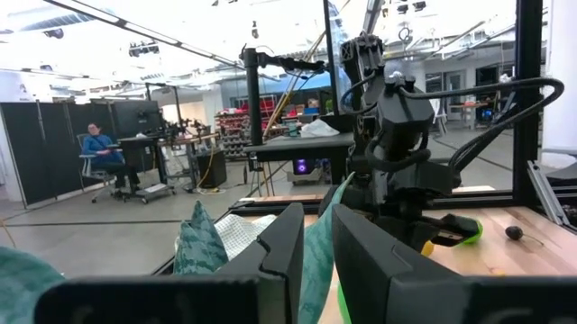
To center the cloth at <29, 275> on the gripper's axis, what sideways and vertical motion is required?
5.4 in to the left; 1.7 in down
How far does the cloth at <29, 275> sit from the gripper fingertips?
approx. 5.7 in
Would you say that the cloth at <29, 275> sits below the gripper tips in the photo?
yes
